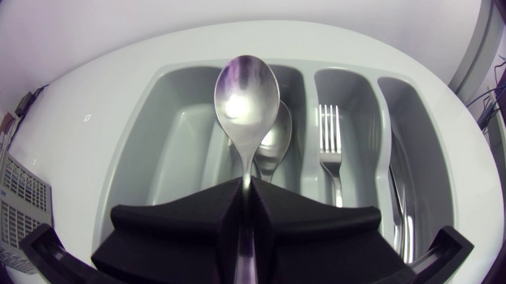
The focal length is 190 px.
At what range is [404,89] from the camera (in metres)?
0.141

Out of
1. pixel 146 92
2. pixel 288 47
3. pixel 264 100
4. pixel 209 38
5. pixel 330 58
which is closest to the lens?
pixel 264 100

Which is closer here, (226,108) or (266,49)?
(226,108)

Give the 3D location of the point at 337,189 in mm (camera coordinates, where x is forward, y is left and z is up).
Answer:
(140, -70, -40)

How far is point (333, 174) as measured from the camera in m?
0.146

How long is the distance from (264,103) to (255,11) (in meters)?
0.362

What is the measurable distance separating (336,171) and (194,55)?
278 millimetres

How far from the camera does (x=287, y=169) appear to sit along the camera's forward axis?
0.154 meters

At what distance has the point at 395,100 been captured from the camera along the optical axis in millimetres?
156

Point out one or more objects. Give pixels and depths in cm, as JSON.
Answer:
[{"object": "organizer", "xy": [175, 150], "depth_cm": 18.0}]

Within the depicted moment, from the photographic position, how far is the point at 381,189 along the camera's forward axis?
119 mm

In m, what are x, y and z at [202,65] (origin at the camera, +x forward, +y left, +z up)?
(0.161, 0.048, 0.073)

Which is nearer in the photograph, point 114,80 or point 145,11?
point 114,80

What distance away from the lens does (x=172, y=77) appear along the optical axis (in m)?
0.168

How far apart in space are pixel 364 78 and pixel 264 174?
0.414 feet

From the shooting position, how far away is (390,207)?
0.111 m

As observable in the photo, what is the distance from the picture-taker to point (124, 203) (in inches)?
4.62

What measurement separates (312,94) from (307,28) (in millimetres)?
268
